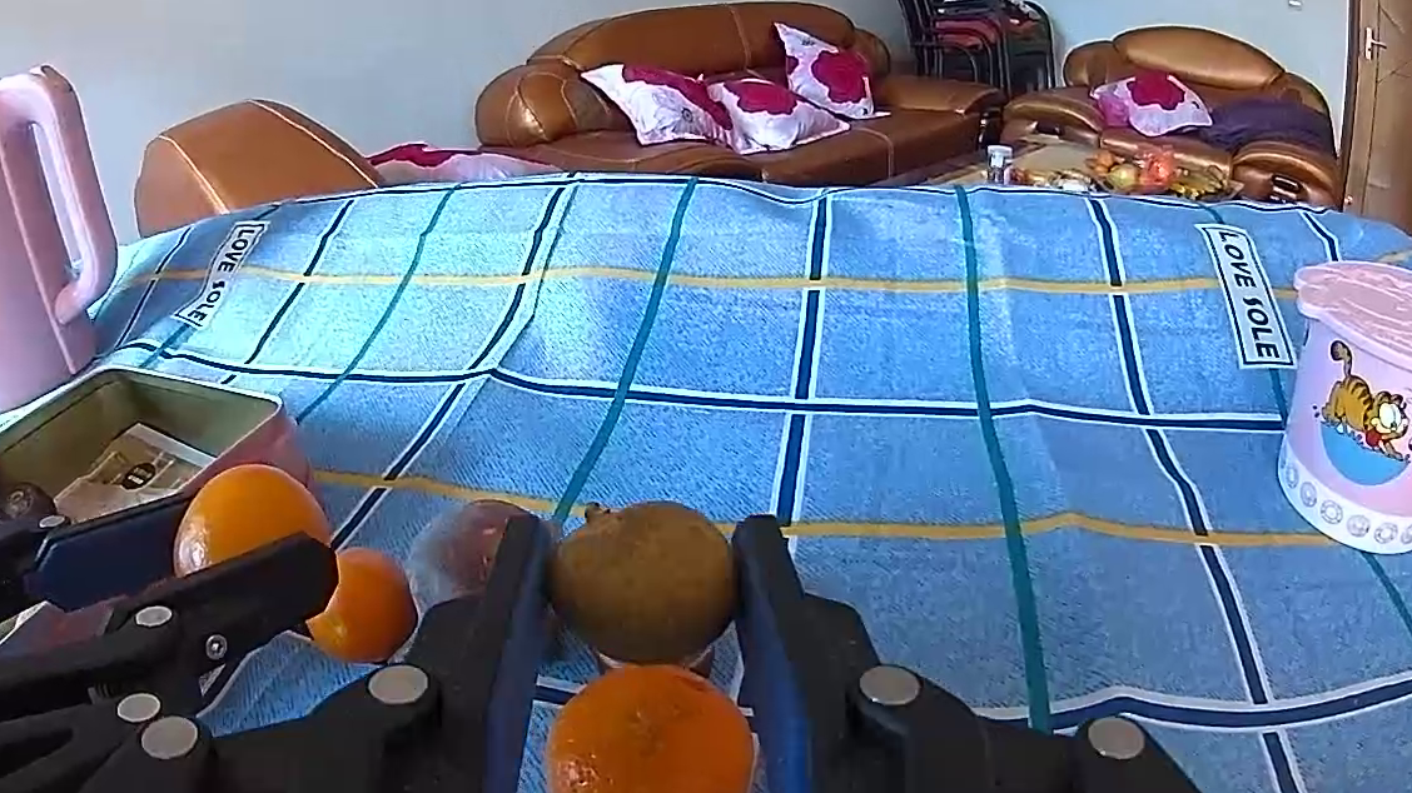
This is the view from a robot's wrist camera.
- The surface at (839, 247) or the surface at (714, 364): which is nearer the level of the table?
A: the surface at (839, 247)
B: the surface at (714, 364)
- B: the surface at (714, 364)
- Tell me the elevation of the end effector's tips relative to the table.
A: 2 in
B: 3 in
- B: 3 in
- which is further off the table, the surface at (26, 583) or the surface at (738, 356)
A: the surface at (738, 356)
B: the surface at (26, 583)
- B: the surface at (26, 583)
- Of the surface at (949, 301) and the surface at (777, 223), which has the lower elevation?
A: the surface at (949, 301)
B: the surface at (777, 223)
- A: the surface at (949, 301)
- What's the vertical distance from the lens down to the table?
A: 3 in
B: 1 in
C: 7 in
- C: 7 in
